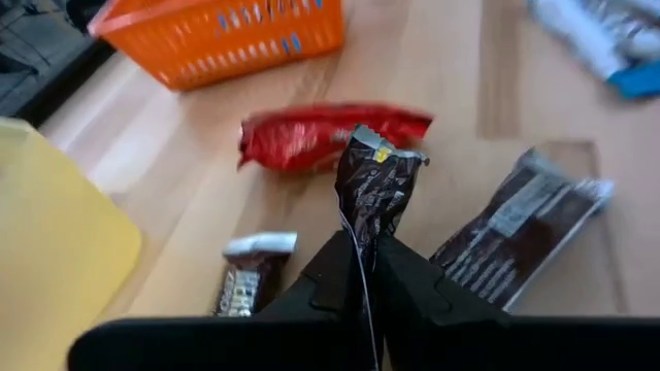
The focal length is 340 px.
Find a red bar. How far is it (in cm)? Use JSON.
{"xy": [328, 135], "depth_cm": 14.2}
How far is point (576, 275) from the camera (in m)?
0.104
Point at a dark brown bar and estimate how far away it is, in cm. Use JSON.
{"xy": [373, 191], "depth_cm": 10.6}
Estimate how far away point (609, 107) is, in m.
0.137
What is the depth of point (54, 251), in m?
0.118
